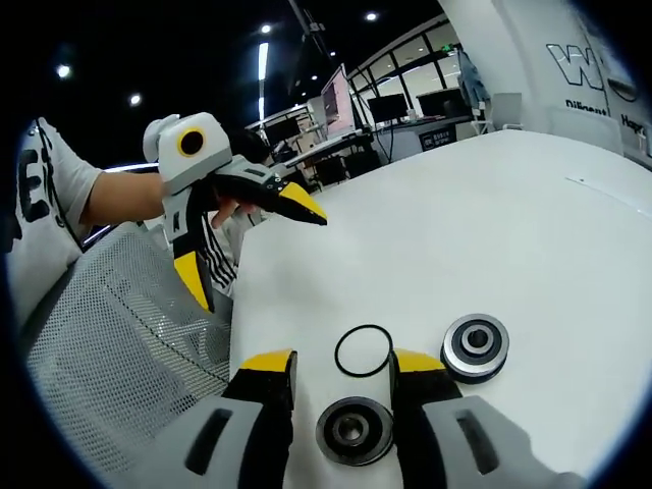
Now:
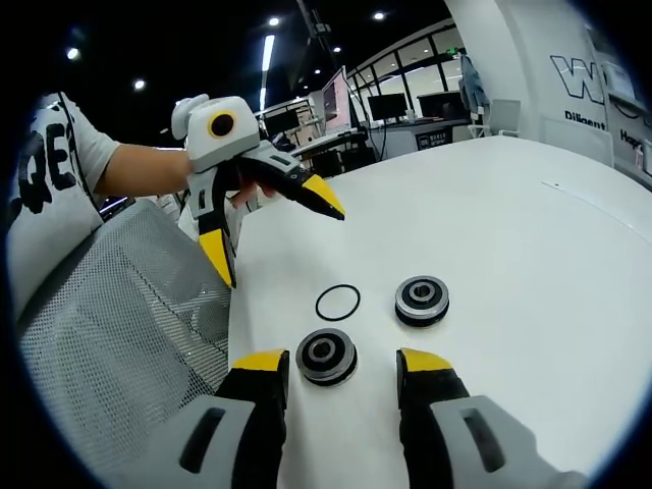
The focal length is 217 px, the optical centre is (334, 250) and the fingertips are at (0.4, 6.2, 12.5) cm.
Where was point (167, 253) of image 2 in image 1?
[152, 280]
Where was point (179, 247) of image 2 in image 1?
[167, 271]
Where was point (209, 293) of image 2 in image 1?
[199, 321]
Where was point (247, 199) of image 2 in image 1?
[232, 215]
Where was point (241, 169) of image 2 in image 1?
[217, 186]
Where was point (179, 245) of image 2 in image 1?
[167, 269]
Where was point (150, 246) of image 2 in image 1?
[135, 274]
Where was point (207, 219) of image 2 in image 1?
[181, 242]
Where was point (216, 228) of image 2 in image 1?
[190, 251]
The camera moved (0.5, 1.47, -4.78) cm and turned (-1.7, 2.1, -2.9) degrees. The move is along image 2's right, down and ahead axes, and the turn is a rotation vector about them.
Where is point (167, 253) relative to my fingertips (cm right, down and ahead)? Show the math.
Match in image 1: (152, 280)
Lens distortion: too large to triangulate
Depth ≈ 21.6 cm
Right of the camera ≈ -21.3 cm
Down from the camera ≈ 0.3 cm
From the fingertips = (right, down, depth) - fingertips = (-21.3, 0.3, 21.6) - (0.4, 6.2, 12.5) = (-21.7, -5.9, 9.1) cm
Would closing now pinch that exact spot? no
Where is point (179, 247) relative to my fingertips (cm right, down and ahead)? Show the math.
Match in image 1: (167, 271)
Lens distortion: too large to triangulate
Depth ≈ 24.3 cm
Right of the camera ≈ -21.4 cm
Down from the camera ≈ -0.5 cm
From the fingertips = (right, down, depth) - fingertips = (-21.4, -0.5, 24.3) - (0.4, 6.2, 12.5) = (-21.8, -6.7, 11.8) cm
Would closing now pinch that exact spot? no
